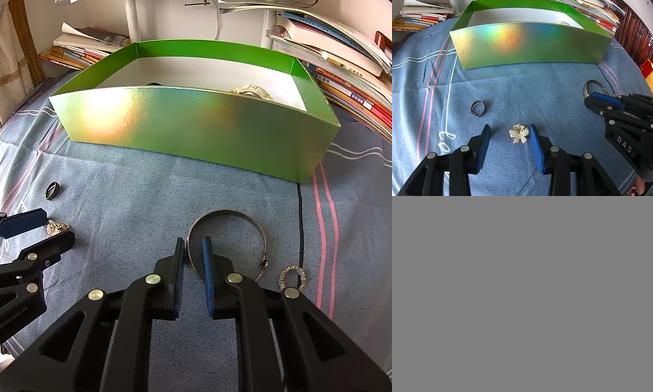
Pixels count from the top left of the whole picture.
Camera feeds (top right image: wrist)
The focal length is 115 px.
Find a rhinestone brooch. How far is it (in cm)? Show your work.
Pixel: (518, 134)
Opposite edges: (509, 134), (529, 133)
Apparent size = √((529 - 509)² + (134 - 133)²) = 20 px
Real size ≈ 2.1 cm
Depth = focal length × real size / apparent size = 115 × 2.1 / 20 = 12.1 cm
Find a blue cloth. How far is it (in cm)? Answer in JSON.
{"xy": [509, 84], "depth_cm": 16.0}
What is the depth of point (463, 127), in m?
0.13
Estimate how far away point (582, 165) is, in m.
0.06
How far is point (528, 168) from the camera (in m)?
0.11
